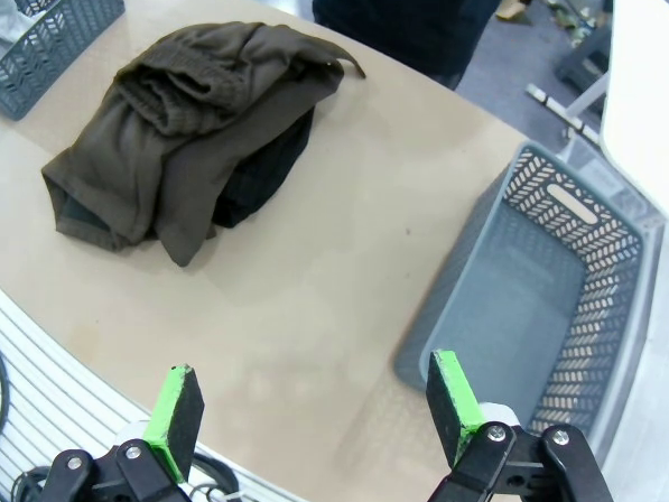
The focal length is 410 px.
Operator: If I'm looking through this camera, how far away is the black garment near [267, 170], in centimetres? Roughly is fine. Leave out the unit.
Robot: 44
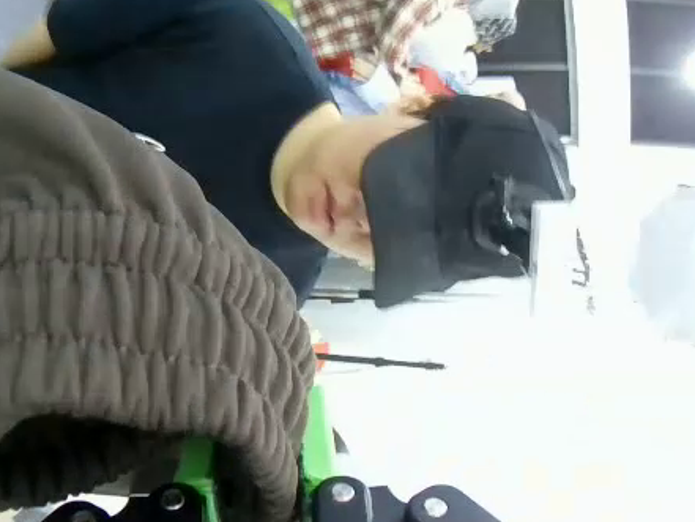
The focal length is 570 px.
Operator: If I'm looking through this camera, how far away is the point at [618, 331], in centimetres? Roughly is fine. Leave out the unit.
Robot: 285
